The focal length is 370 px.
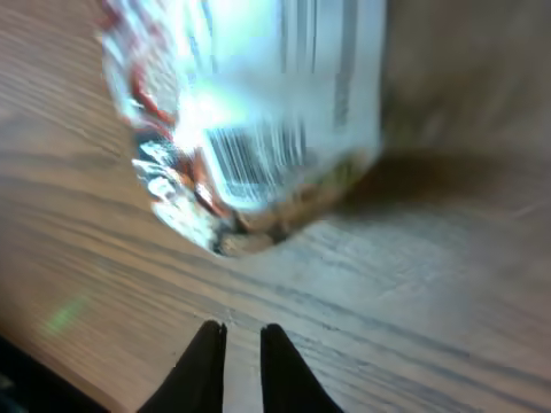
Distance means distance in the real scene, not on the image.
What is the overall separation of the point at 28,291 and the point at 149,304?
0.103m

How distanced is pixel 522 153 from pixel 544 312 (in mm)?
46

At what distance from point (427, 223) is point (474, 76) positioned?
39 millimetres

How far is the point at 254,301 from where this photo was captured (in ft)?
0.478

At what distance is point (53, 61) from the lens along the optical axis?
0.130 metres

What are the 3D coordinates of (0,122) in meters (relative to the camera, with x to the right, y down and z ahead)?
(-0.124, -0.038, 0.157)

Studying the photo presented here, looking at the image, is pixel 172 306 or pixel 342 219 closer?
pixel 342 219

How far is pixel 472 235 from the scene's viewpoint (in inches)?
4.10

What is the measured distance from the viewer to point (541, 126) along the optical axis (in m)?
0.088

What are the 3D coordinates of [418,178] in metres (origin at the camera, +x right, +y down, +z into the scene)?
(0.038, -0.008, 0.102)

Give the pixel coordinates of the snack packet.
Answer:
[249, 126]

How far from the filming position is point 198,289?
15.6 centimetres

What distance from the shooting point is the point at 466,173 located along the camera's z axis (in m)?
0.098

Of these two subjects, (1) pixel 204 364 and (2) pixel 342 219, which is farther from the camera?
(2) pixel 342 219

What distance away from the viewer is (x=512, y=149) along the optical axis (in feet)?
0.301

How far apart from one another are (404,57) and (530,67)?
0.084 ft

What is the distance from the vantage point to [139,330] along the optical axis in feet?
0.615

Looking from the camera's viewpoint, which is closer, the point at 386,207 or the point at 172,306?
the point at 386,207
